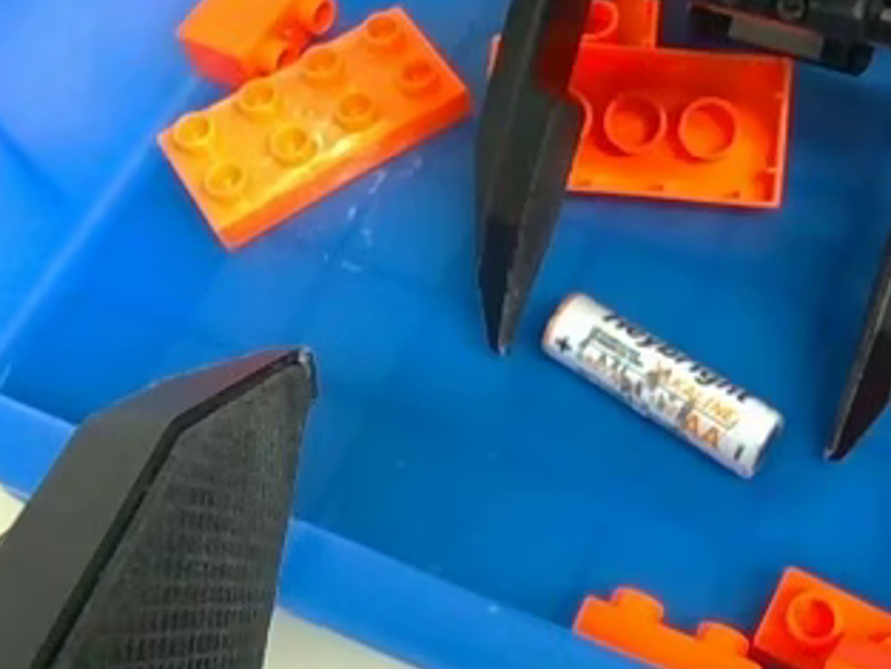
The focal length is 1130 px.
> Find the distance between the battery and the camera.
20.0 centimeters
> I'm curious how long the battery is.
4.6 centimeters
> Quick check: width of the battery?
1.3 centimeters
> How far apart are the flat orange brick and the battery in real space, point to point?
5.1 centimeters
